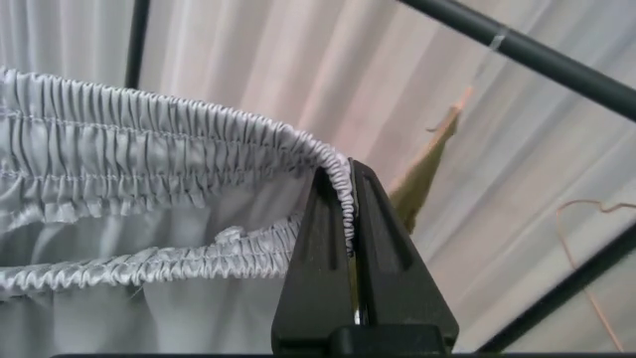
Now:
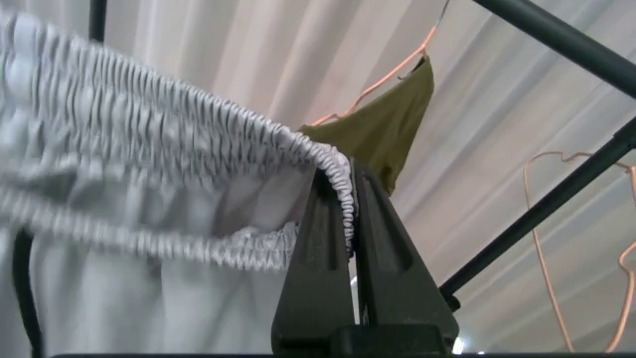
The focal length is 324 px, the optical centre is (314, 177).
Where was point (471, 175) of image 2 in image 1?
[498, 214]
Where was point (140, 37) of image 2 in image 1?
[165, 86]
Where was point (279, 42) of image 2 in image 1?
[298, 87]
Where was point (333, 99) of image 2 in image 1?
[352, 141]
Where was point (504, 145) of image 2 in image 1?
[531, 183]
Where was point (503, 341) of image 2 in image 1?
out of view
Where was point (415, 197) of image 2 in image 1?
[441, 237]
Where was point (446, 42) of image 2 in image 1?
[465, 82]
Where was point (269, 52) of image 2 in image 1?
[289, 96]
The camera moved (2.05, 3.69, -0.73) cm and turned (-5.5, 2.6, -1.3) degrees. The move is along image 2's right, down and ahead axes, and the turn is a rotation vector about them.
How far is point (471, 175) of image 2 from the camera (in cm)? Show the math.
Same point in image 1: (498, 214)
Lens distortion: small
Without the rotation = (498, 214) rotated by (5.5, -2.6, 1.3) degrees = (477, 186)
Parallax in y = 186 − 175 = 11 px
Pixels from centre = 186 − 177 = 9 px
Depth = (focal length × move down − pixels from centre × move ahead) / parallax = (324 × 3.69 − 9 × (-0.73)) / 11 = (1195.56 − (-6.57)) / 11 = 1202.13 / 11 = 109.3 cm
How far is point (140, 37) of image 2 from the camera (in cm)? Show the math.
Same point in image 1: (165, 86)
Lens distortion: small
Without the rotation = (165, 86) rotated by (5.5, -2.6, 1.3) degrees = (144, 45)
Parallax in y = 45 − 37 = 8 px, too small to triangulate
Estimated depth ≈ 129.2 cm
